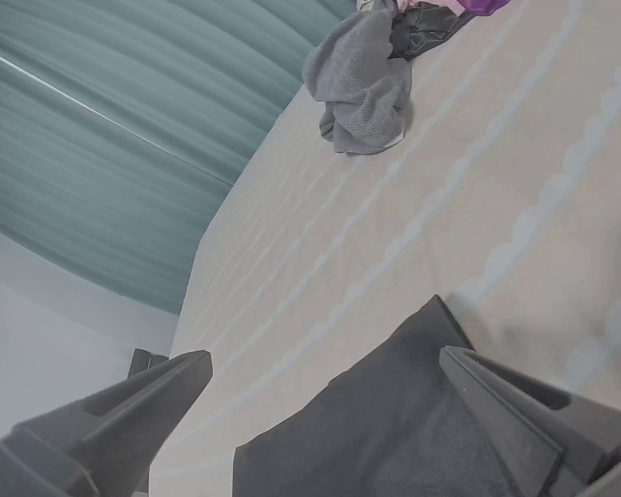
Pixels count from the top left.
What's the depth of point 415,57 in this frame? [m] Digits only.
0.305
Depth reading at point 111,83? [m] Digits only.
1.050
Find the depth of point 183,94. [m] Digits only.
1.199
